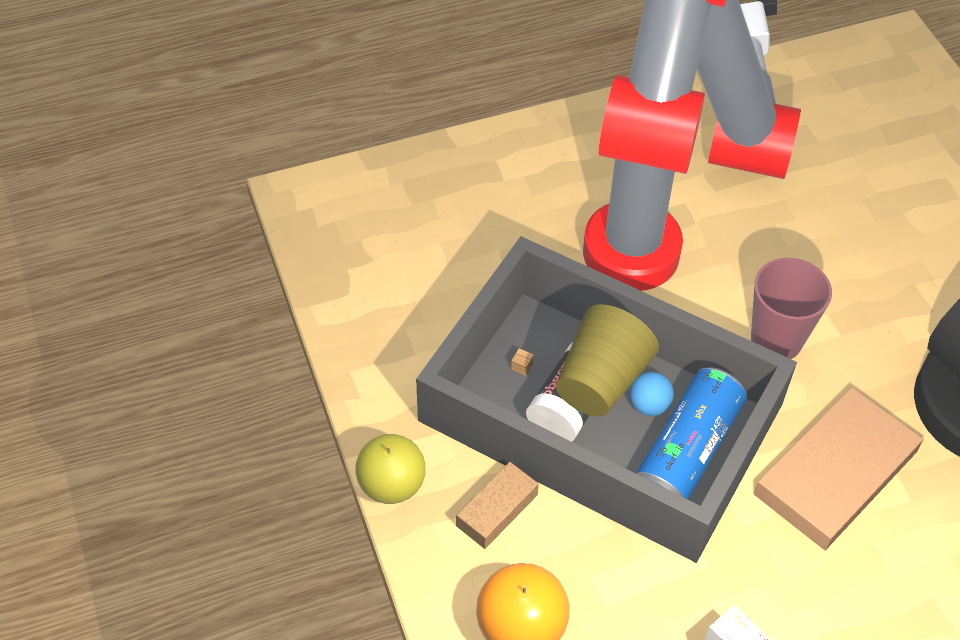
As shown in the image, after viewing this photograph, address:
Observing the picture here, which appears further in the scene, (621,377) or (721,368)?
(721,368)

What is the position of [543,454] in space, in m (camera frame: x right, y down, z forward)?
(0.058, 0.123, 1.292)

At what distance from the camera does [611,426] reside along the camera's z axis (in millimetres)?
1371

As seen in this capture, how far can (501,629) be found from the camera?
3.894 feet

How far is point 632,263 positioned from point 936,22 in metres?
1.901

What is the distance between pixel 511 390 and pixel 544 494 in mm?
119

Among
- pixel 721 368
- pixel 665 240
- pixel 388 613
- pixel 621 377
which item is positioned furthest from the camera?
pixel 388 613

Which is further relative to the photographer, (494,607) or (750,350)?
(750,350)

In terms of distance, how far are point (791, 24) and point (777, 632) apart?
205.5 cm

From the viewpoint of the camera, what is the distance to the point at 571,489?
1.313 meters

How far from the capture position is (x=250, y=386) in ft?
8.151

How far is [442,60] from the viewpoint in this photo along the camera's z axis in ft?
9.734

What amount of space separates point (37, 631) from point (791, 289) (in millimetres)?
1388

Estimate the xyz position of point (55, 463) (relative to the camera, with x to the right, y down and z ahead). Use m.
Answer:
(-0.721, 0.244, 2.389)

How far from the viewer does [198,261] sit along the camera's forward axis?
8.682 feet

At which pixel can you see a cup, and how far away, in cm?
(788, 297), 142.2 cm

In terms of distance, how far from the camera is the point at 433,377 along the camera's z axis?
131.6cm

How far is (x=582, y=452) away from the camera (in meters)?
1.271

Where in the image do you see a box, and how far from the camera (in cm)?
(837, 468), 132.1 cm
